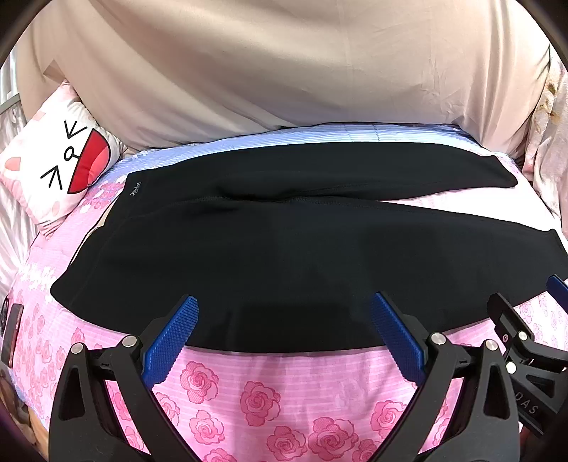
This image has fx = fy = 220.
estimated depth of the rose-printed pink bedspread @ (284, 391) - 13 centimeters.
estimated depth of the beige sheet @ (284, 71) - 30 centimeters.
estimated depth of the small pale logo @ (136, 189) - 34 centimeters.
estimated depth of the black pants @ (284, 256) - 21 centimeters.
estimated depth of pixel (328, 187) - 26 centimeters.
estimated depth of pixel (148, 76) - 30 centimeters.
